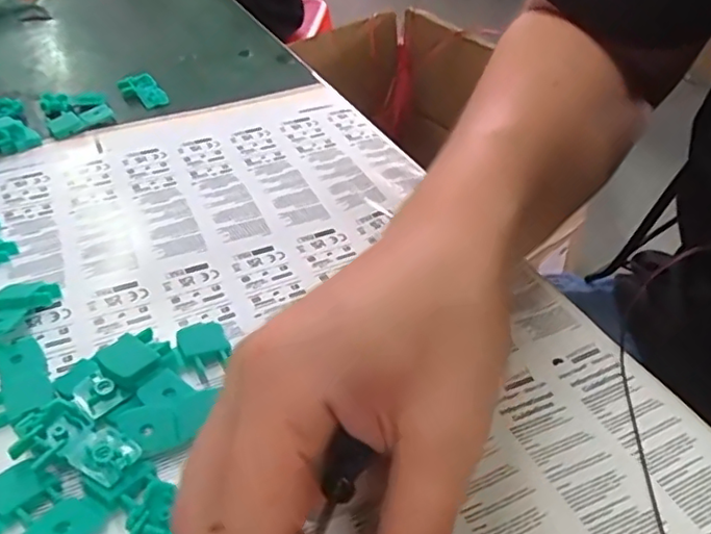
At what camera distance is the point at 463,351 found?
17.2 cm

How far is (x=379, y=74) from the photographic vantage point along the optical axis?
43.93 inches

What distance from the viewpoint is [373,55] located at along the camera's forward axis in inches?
43.42

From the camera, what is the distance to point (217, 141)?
0.416 metres

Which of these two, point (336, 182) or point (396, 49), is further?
point (396, 49)

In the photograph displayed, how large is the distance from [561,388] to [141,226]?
0.237 meters

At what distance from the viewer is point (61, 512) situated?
209 mm

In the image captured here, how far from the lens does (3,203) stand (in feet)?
1.199

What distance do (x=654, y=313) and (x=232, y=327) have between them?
0.252 metres

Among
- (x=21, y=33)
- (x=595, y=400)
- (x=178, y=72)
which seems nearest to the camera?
(x=595, y=400)

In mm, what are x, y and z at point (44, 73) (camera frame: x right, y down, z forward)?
(-252, -157, 518)

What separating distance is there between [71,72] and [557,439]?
1.586ft

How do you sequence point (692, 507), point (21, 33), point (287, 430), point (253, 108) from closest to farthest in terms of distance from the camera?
point (287, 430) < point (692, 507) < point (253, 108) < point (21, 33)

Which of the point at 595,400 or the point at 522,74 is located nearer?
the point at 595,400

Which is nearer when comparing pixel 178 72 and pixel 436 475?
pixel 436 475

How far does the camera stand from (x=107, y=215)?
35.8cm

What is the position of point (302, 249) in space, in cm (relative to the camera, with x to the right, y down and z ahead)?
(-2.8, -0.9, 32.9)

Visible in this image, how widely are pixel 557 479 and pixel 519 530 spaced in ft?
0.083

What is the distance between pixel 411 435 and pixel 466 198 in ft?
0.292

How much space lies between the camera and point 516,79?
30.0 cm

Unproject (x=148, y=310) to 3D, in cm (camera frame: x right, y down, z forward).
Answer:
(-9.8, 2.1, 29.6)

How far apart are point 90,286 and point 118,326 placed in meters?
0.033

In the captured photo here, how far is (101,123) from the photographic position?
444mm
